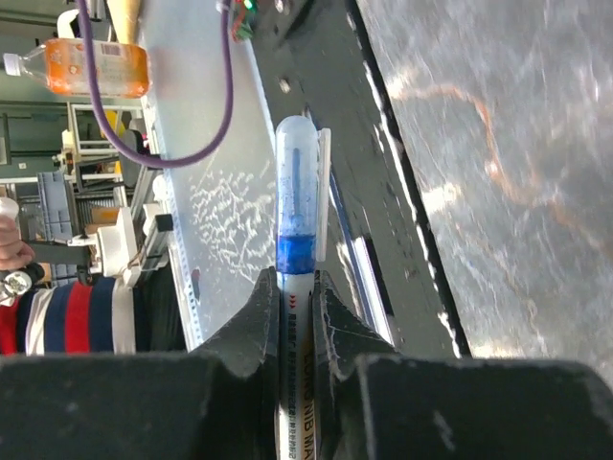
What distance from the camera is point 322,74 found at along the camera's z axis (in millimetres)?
272

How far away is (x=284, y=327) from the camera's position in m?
0.091

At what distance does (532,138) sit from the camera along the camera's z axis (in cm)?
16.1

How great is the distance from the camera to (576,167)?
149mm

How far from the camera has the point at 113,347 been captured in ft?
2.892

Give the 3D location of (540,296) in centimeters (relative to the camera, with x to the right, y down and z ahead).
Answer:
(9.4, 2.7, 16.5)

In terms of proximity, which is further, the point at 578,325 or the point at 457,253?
the point at 457,253

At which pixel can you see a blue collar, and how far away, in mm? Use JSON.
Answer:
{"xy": [295, 254], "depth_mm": 115}

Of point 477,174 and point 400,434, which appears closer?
point 400,434

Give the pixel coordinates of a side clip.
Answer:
(324, 192)

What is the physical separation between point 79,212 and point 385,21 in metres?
3.673

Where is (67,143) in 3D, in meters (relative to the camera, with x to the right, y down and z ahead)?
(-2.201, -0.798, 3.778)

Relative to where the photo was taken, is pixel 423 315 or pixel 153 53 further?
pixel 153 53

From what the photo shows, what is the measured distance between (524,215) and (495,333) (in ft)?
0.180

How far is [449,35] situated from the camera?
0.188m

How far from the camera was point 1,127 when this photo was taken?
12.582 ft

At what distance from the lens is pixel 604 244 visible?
14.3 centimetres

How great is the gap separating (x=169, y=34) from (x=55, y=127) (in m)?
4.236

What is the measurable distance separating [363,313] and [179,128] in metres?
0.433
